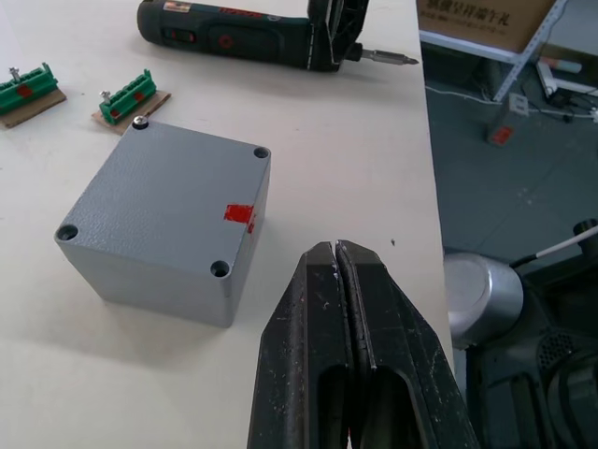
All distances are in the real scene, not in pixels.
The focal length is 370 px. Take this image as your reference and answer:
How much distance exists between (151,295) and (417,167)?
203 millimetres

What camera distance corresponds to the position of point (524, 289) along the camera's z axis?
1.141 feet

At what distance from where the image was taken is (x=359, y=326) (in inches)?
2.55

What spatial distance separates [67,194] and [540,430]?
1.126 feet

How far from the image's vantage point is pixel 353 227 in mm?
236

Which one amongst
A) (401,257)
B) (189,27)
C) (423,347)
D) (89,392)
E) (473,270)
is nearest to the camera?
(423,347)

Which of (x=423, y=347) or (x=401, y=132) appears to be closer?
(x=423, y=347)

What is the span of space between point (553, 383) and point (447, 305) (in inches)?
4.68

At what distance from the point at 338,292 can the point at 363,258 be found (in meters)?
0.011

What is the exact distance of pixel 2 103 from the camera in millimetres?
235

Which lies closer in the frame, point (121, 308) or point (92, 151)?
point (121, 308)

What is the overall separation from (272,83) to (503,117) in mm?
1368

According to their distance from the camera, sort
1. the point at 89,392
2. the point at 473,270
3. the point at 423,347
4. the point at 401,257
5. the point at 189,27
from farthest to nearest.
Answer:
the point at 473,270 → the point at 189,27 → the point at 401,257 → the point at 89,392 → the point at 423,347

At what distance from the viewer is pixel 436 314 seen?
215 millimetres

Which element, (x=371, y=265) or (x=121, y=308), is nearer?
(x=371, y=265)

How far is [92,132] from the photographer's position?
0.813 feet

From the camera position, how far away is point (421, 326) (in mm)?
67

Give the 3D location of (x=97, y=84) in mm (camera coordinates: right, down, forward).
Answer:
(-152, -103, 273)

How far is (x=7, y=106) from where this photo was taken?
0.238 m

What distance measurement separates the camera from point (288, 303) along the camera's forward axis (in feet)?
0.243

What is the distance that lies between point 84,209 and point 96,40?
0.224 metres

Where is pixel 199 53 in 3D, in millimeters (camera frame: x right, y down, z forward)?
(-85, -142, 310)

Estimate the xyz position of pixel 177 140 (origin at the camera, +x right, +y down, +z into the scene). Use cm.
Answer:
(-6.0, -4.0, 18.0)
